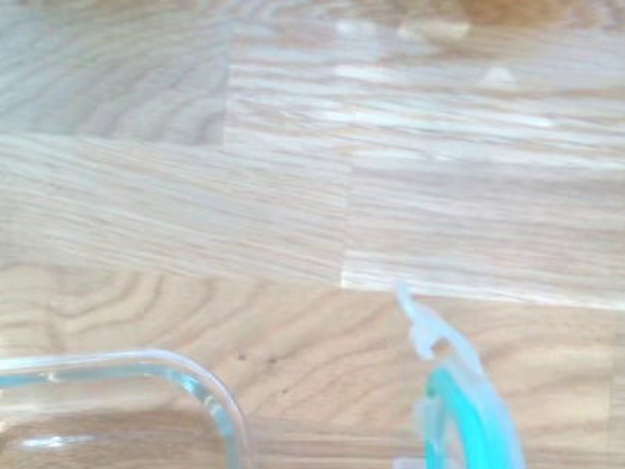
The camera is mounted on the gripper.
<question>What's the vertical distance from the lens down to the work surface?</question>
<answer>0.326 m</answer>
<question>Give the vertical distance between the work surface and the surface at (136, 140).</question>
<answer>0.000 m</answer>
